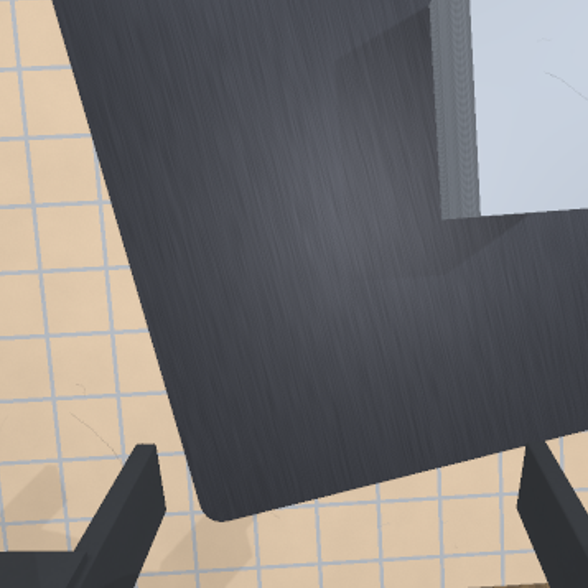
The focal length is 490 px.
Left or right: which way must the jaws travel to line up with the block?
right
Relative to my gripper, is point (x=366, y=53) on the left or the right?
right
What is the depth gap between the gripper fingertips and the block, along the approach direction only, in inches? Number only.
3.0
